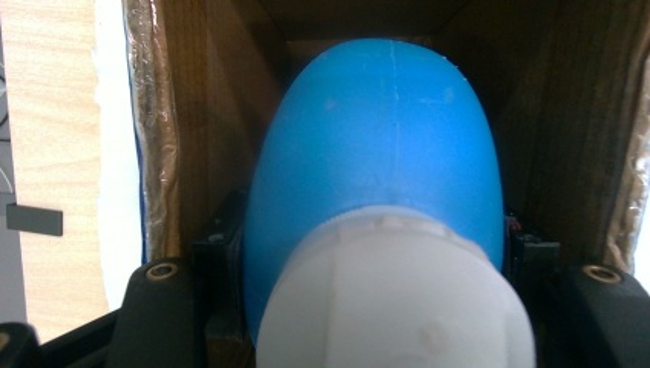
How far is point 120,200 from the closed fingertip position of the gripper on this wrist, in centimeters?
19.1

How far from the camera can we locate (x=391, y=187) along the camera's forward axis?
6.8cm

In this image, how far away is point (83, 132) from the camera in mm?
239

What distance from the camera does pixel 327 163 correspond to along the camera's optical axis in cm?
6.9

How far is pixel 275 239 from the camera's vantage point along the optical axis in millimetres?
72

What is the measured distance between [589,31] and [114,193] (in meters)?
0.26

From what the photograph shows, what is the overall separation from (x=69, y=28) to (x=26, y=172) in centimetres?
11.1

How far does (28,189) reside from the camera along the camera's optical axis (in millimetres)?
248

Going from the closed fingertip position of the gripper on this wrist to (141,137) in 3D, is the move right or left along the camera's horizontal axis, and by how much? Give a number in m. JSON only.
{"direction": "left", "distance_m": 0.048}

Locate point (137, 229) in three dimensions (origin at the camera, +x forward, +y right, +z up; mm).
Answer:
(231, -131, -32)

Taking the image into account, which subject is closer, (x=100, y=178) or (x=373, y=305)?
(x=373, y=305)

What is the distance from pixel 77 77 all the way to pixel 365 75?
0.812 ft

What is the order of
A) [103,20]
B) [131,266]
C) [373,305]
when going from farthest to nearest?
[131,266] → [103,20] → [373,305]

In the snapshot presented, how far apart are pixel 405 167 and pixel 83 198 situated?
26.6 centimetres

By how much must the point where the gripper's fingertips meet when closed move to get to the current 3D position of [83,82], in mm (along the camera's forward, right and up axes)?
(121, -181, 79)

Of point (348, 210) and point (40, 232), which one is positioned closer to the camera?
point (348, 210)

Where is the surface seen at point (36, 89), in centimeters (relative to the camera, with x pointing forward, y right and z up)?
(23.6, -20.6, 6.8)

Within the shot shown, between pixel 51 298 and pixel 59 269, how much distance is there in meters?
0.03

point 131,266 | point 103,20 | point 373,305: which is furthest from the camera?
point 131,266

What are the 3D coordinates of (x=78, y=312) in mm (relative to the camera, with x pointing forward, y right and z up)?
(263, -195, -102)

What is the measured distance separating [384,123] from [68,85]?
26.1 cm

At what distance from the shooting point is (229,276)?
7.4 cm

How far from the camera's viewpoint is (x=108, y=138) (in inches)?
8.79

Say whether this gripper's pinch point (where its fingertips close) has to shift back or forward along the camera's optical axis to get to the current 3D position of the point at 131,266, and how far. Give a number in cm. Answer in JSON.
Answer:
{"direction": "forward", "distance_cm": 12.4}

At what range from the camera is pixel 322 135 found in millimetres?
71

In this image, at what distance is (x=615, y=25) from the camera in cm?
7.6

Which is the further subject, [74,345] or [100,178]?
[100,178]
